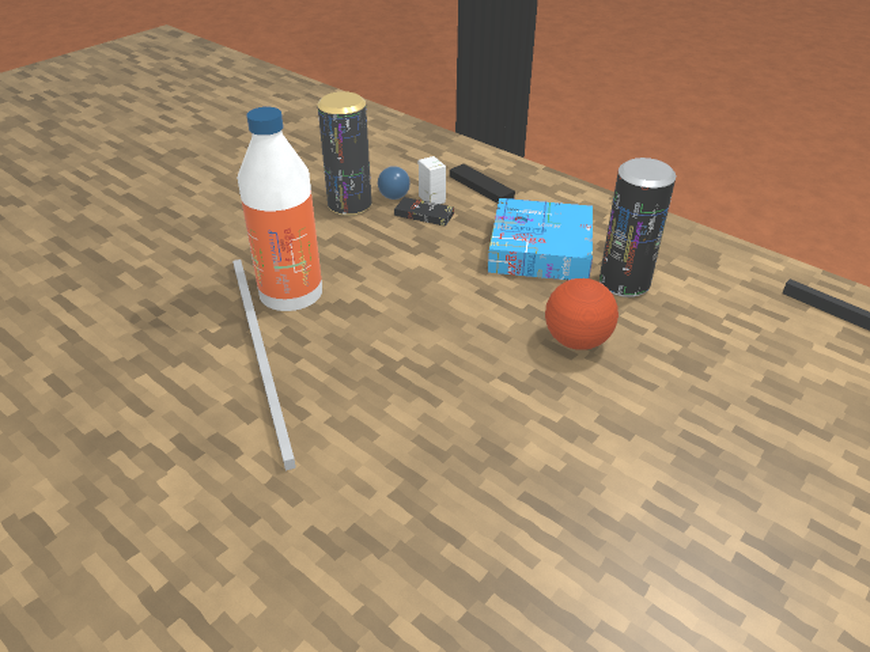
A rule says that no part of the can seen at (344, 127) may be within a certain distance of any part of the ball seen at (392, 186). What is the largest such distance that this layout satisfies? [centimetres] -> about 1 centimeter
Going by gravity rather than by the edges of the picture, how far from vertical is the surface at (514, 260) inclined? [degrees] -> about 0°
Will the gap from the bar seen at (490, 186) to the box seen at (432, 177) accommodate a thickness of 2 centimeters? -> yes
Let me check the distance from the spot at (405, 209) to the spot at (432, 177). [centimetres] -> about 5 centimeters
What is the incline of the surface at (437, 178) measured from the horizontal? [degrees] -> about 90°
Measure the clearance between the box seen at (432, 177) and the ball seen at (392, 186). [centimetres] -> about 1 centimeter
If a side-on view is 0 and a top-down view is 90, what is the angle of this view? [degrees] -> about 40°
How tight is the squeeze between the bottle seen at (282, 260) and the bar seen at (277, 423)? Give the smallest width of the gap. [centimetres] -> about 1 centimeter
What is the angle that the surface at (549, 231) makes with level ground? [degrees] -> about 0°
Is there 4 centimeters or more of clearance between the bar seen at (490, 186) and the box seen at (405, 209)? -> yes
